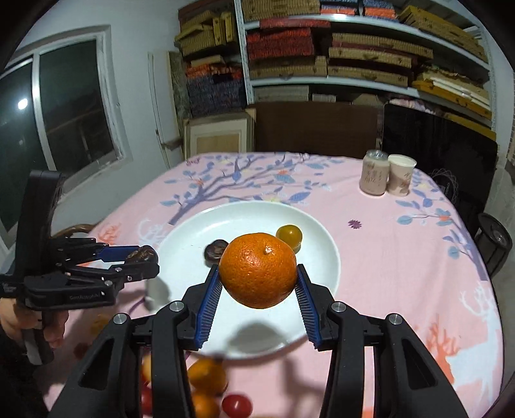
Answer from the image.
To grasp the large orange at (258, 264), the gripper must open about 4.3 cm.
